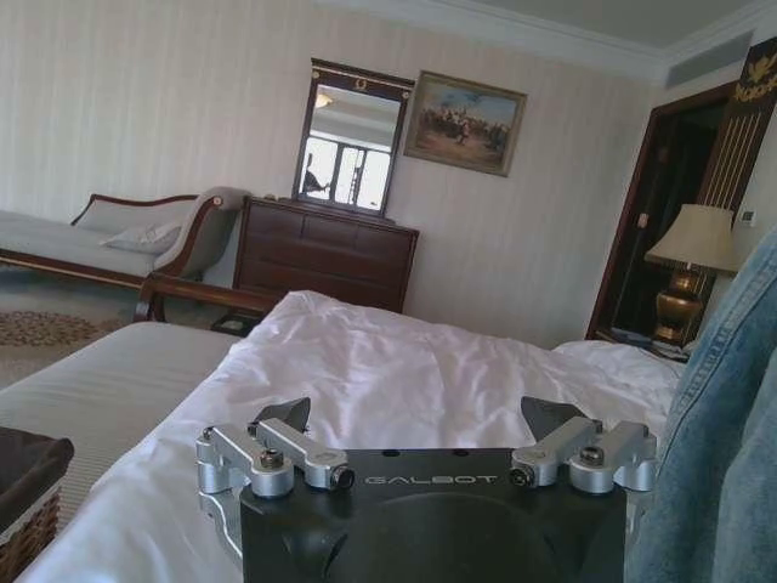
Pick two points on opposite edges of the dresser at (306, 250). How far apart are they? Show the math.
Real size ≈ 109.7 cm
Edge pixels: (240, 241), (411, 265)
Size in the image = √((411 - 240)² + (265 - 241)²) = 173 px
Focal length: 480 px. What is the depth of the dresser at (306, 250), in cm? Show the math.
Distance from the camera = focal length × real size / size in the image = 480 × 109.7 / 173 = 304.4 cm
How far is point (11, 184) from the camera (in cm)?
329.1
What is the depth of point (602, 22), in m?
3.087
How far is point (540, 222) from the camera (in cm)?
353.9
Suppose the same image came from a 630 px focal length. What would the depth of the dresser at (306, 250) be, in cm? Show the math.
Distance from the camera = focal length × real size / size in the image = 630 × 109.7 / 173 = 399.5 cm
